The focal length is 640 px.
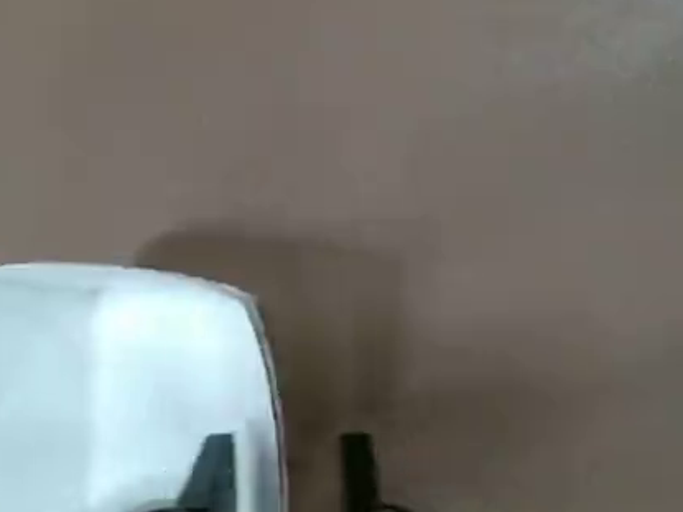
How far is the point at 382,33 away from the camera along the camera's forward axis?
16.3 centimetres

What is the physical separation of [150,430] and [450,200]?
0.307ft

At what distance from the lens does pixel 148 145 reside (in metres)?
0.18

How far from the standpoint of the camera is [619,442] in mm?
159

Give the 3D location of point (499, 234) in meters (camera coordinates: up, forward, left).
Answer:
(0.005, 0.161, -0.040)

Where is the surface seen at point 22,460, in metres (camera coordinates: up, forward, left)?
(-0.051, 0.157, 0.080)

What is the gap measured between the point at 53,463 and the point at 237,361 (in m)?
0.06

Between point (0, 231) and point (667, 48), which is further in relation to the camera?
point (0, 231)

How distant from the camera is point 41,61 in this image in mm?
181

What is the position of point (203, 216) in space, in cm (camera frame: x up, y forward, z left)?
(1.1, 17.5, 3.8)

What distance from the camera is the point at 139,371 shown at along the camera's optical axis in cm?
15.4

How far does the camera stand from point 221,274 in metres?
0.17

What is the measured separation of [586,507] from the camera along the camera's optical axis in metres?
0.16

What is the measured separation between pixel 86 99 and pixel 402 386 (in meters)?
0.12

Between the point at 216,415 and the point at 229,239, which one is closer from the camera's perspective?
the point at 216,415

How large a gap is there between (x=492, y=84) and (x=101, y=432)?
13.0 centimetres

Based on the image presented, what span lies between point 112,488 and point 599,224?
0.14m

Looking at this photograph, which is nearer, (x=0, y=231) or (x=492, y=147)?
(x=492, y=147)

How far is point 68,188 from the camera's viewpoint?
0.598 ft

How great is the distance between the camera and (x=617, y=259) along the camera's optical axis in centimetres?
15.6

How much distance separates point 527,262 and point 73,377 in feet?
0.38
